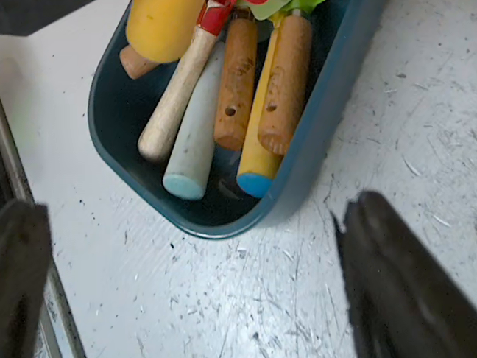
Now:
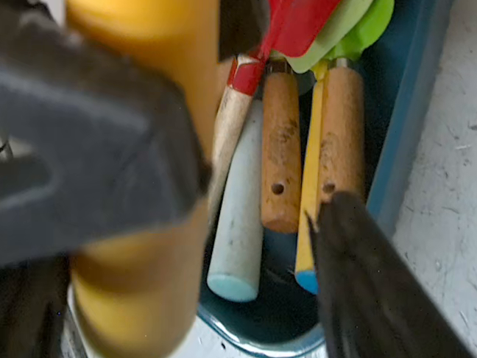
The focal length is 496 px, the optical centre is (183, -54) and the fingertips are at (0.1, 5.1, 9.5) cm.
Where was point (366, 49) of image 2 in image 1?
[318, 5]
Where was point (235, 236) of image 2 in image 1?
[190, 146]
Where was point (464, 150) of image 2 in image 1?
[391, 93]
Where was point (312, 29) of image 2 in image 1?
out of view
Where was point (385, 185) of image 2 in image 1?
[316, 112]
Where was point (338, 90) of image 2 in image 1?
[290, 33]
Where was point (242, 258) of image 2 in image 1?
[194, 163]
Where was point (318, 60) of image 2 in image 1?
[277, 10]
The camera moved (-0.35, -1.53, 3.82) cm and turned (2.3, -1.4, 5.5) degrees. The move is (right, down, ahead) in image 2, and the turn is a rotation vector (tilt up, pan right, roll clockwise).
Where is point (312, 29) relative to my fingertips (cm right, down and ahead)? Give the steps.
In image 1: out of view, so can't triangulate
Depth by eye ≈ 28.3 cm
Right of the camera ≈ 7.4 cm
Down from the camera ≈ 4.4 cm
From the fingertips = (right, down, depth) − fingertips = (7.4, 4.4, 28.3) − (0.1, 5.1, 9.5) = (7.3, -0.7, 18.8) cm
If I closed now, would that point be between the fingertips? no
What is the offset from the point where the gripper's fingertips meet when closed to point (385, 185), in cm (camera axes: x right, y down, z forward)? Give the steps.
In image 1: (316, 112)
Lens distortion: small
Corrected for the turn = (316, 112) rotated by (-2.3, 1.4, -5.5) degrees = (348, 121)
Shift in y = 121 − 185 = -64 px
Pixels from centre = 121 − (-54) = 175 px
Depth = (focal length × move down − pixels from centre × move ahead) ÷ shift = (496 × (-1.53) − 175 × 3.82) ÷ (-64) = (-758.88 − 668.5) ÷ (-64) = -1427.38 ÷ (-64) = 22.3 cm
Right of the camera ≈ 9.1 cm
Down from the camera ≈ 10.0 cm
From the fingertips = (right, down, depth) − fingertips = (9.1, 10.0, 22.3) − (0.1, 5.1, 9.5) = (9.0, 4.9, 12.8) cm
If I closed now, would that point be between the fingertips? no
